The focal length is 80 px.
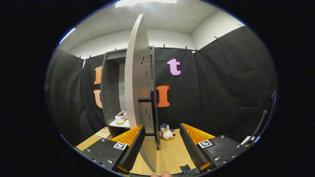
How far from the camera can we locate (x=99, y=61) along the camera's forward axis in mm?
907

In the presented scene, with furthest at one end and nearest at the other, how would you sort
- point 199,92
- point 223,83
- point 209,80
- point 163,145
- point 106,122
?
point 199,92
point 209,80
point 223,83
point 163,145
point 106,122

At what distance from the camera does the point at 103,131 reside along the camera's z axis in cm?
58.3

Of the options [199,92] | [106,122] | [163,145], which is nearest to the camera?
[106,122]

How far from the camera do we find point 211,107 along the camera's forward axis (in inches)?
32.54

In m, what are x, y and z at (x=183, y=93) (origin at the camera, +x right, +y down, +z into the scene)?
(0.295, 0.030, 1.006)

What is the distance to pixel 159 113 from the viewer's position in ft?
3.273

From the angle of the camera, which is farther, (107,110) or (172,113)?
(172,113)

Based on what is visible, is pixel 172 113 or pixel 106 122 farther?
pixel 172 113

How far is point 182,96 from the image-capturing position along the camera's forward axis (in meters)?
1.005

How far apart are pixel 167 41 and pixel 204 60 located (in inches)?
32.94

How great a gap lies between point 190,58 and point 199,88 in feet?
1.671

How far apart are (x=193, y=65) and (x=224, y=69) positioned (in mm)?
467

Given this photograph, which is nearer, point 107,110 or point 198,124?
point 107,110

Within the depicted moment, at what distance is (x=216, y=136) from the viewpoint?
2.185ft

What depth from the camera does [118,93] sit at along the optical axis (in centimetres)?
70.0

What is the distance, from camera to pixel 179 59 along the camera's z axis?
1028mm

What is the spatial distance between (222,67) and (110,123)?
47.63 inches

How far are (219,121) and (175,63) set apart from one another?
1030mm

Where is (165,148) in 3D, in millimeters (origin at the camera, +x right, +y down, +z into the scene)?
(44, 543, 507)

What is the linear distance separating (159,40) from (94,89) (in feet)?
4.727

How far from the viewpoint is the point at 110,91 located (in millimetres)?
548

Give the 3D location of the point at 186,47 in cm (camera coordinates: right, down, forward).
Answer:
(41.0, -78.5, 101.5)
